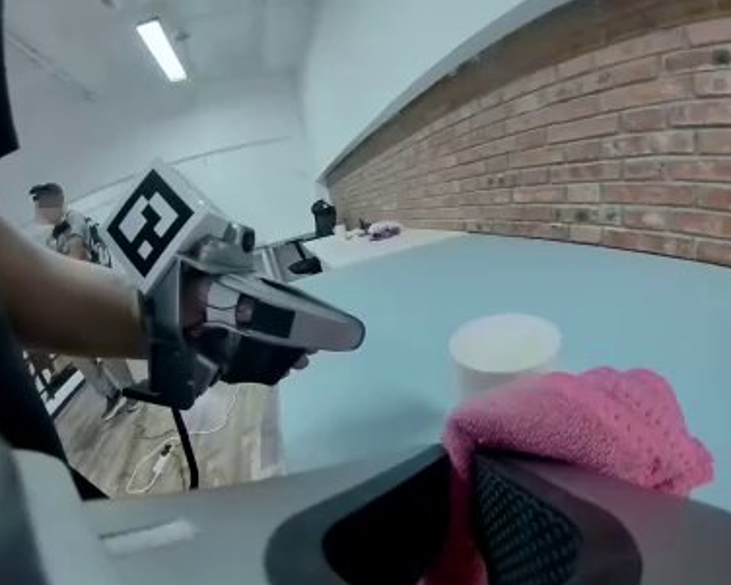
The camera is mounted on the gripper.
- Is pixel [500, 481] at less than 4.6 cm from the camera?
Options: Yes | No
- No
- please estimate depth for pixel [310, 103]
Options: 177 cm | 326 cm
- 326 cm
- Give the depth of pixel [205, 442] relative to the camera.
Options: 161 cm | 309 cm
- 161 cm
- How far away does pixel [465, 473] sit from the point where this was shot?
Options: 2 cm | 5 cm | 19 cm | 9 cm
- 9 cm
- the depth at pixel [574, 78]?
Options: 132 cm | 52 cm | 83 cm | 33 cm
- 52 cm
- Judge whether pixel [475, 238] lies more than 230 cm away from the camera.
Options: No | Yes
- No
